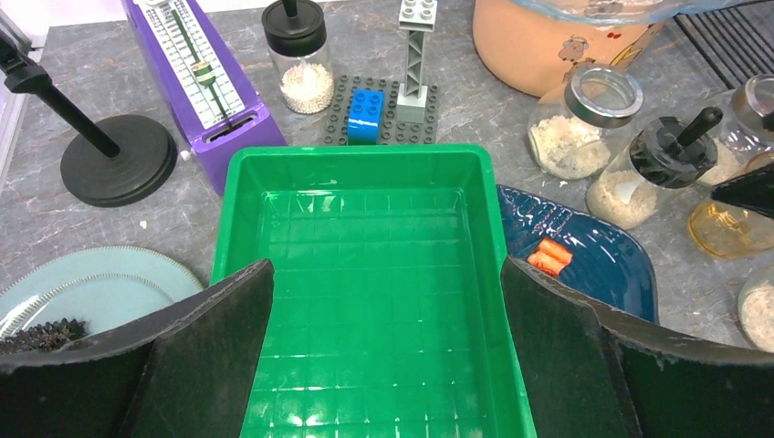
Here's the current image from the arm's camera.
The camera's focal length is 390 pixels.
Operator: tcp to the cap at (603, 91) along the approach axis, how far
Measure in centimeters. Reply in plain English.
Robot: Counting only the direction the gripper points, the cap at (603, 91) is ahead of the jaw tips by 24.5 cm.
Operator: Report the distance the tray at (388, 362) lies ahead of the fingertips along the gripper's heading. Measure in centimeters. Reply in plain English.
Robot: Looking down the gripper's axis, the fingertips are behind the tray at (388, 362) by 4.5 cm.
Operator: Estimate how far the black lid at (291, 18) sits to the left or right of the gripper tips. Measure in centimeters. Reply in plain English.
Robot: Measured sideways from the fingers, the position of the black lid at (291, 18) is 9.6 cm to the left.
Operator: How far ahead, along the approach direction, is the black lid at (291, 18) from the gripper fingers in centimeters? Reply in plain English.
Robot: The forward offset of the black lid at (291, 18) from the gripper's fingertips along the tool axis is 31.7 cm.
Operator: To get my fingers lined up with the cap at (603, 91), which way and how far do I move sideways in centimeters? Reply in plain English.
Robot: Measured left/right from the fingertips, the cap at (603, 91) sits 20.1 cm to the right.
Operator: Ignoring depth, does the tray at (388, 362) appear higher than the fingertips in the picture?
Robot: No.
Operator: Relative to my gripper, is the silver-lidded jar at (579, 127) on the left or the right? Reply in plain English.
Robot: Relative to the end effector, the silver-lidded jar at (579, 127) falls on the right.
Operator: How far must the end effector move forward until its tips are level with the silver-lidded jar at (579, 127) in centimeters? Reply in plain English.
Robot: The axial distance from the jaws to the silver-lidded jar at (579, 127) is 22.6 cm.
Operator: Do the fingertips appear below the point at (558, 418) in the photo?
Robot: No.
